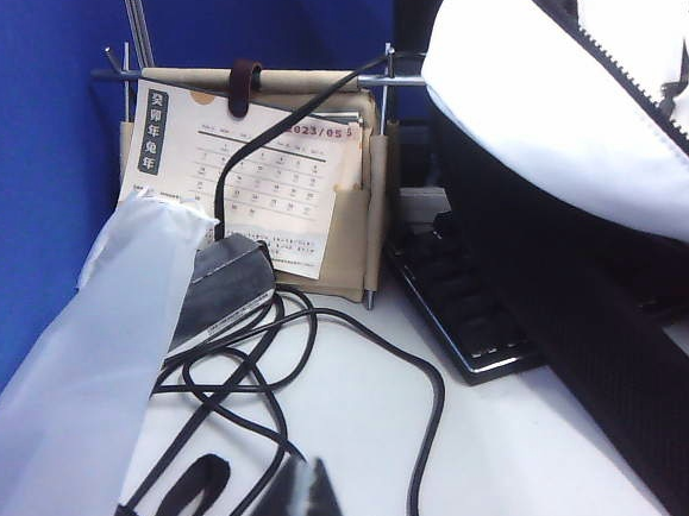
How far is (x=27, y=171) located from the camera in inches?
12.76

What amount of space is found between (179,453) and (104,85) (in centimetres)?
29.9

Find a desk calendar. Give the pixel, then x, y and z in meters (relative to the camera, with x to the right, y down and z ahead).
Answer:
[254, 177], at (-0.067, -0.059, 0.399)

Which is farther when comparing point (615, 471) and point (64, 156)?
point (64, 156)

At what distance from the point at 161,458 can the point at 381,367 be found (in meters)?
0.134

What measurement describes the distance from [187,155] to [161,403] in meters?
0.181

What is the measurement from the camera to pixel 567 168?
23.9cm

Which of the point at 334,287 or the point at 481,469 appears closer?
the point at 481,469

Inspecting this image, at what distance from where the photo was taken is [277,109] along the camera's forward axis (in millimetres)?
384

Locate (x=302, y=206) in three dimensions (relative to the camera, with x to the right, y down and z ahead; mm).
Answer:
(-31, -38, 397)

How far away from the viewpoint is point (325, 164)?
0.387m

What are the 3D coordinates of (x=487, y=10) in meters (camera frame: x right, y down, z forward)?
(0.073, -0.126, 0.272)

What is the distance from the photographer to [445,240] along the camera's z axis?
40.9cm

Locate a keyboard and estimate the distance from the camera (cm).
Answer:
(461, 297), 35.4 cm

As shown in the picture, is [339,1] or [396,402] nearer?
[396,402]

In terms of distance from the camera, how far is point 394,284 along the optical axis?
41.9 centimetres

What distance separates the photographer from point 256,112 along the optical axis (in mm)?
388

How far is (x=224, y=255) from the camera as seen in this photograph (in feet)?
1.231

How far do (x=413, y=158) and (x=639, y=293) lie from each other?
223mm
